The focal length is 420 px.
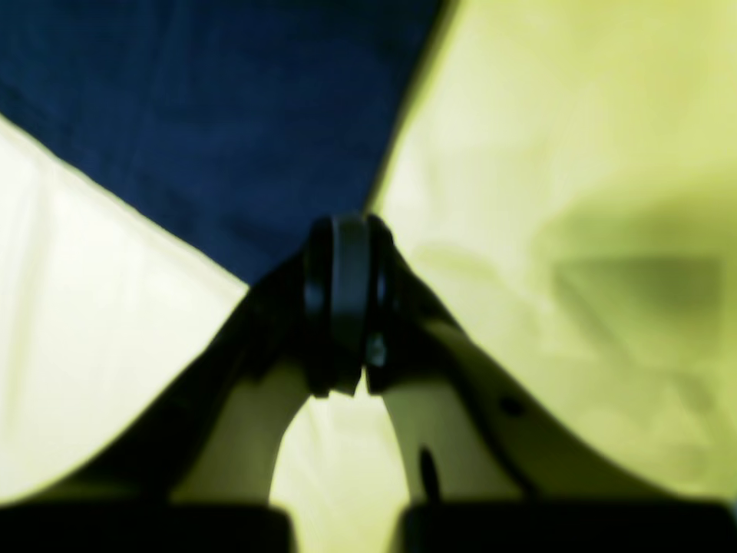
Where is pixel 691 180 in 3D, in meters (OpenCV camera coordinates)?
(0.096, -0.029, 0.130)

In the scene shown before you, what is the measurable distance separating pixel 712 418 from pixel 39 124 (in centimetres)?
37.6

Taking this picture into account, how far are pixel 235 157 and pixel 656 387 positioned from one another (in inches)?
7.61

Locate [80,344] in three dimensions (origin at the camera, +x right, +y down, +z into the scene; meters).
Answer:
(-0.198, 0.047, 0.274)

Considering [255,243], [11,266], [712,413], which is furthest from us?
[11,266]

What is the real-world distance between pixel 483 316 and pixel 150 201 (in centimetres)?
18.9

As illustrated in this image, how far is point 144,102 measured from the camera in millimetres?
217

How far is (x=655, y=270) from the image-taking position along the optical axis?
137 mm

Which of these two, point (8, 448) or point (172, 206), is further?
point (8, 448)

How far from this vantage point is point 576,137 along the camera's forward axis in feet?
0.459

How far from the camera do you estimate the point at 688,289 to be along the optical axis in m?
0.135

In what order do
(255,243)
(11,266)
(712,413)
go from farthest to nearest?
(11,266) → (255,243) → (712,413)

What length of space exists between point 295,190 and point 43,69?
0.663ft

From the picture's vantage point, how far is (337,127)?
0.174 meters

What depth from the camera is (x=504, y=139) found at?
0.487ft

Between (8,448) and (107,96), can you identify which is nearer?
(107,96)

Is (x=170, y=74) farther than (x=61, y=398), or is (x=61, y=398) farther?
(x=61, y=398)

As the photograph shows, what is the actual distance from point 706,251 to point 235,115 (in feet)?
0.621

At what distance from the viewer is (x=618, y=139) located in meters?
0.136

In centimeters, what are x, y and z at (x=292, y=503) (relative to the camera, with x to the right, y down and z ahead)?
(-4.3, 12.6, 22.8)

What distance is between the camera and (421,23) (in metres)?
0.155

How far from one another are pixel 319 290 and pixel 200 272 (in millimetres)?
146

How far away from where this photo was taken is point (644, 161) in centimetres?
13.4
